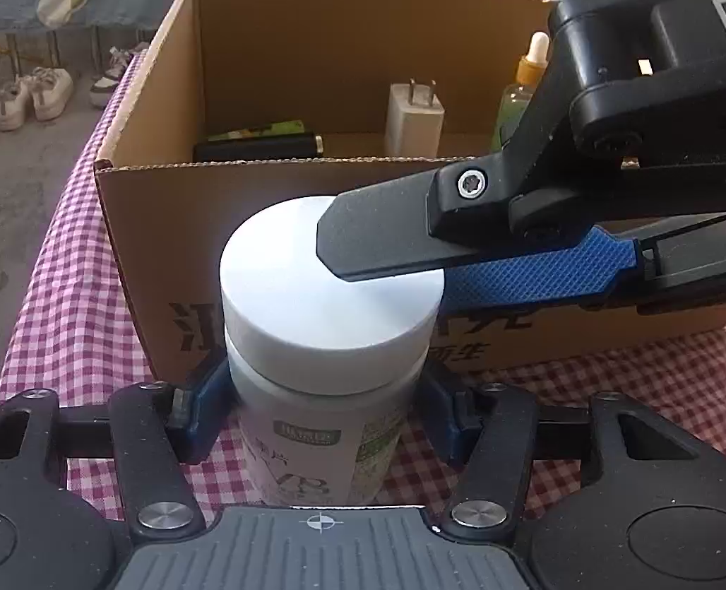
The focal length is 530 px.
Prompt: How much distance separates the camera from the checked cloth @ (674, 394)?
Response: The checked cloth @ (674, 394) lies at roughly 0.225 m from the camera.

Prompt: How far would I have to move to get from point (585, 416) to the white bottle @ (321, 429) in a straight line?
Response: The 3D distance between point (585, 416) and the white bottle @ (321, 429) comes to 0.054 m.

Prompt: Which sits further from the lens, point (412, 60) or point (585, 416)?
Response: In this photo, of point (585, 416) and point (412, 60), the more distant one is point (412, 60).

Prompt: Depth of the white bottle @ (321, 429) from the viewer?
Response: The white bottle @ (321, 429) appears at a camera distance of 0.111 m.

